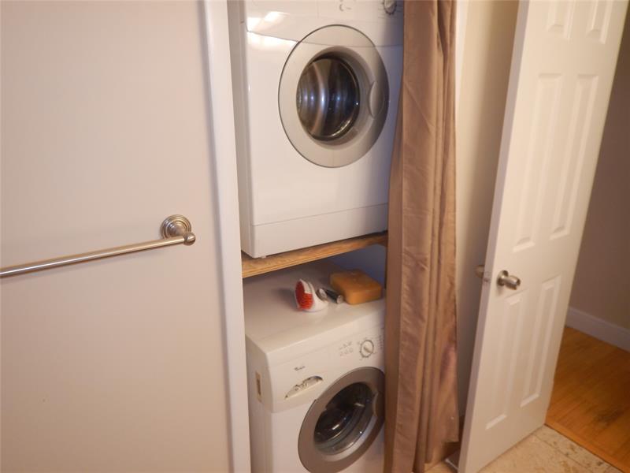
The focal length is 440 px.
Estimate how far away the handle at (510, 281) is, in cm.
162.6
